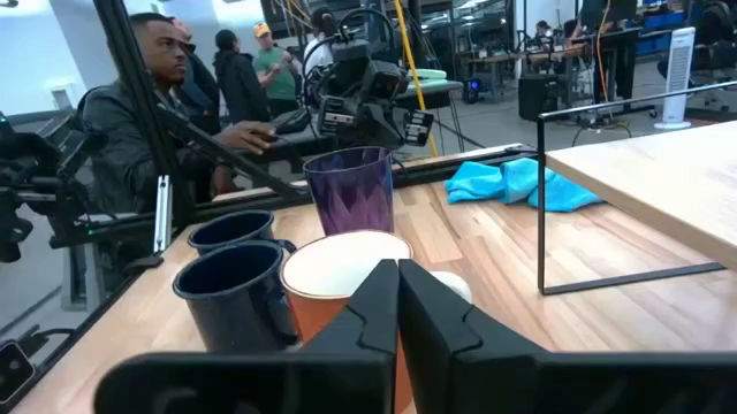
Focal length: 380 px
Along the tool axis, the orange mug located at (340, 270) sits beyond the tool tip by 11.2 centimeters.
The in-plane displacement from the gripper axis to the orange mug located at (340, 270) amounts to 2.8 centimeters to the left and 6.4 centimeters down.
